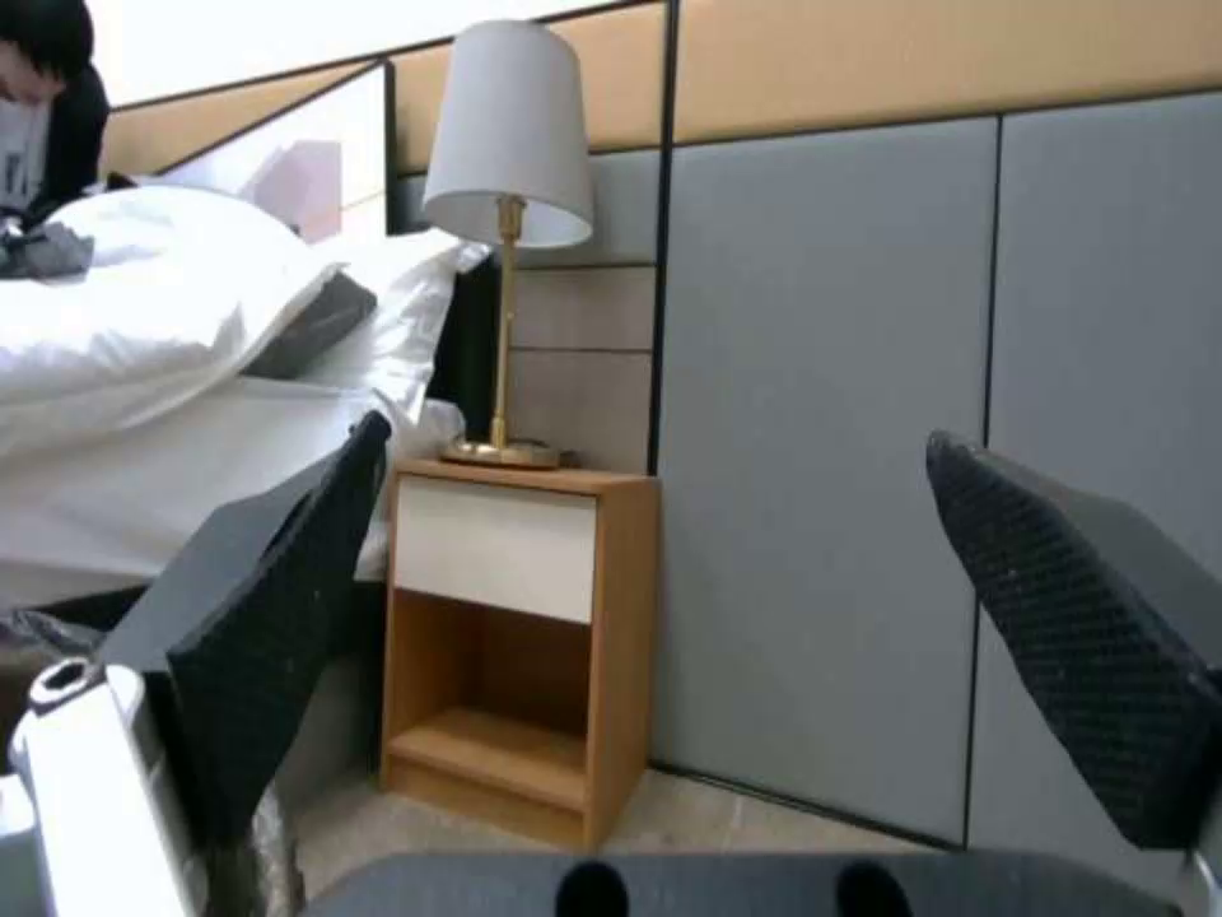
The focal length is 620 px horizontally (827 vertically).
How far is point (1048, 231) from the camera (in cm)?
96.5
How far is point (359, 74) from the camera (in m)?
1.392
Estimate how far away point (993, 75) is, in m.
0.986
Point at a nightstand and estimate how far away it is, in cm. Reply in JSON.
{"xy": [523, 571], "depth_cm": 95.4}
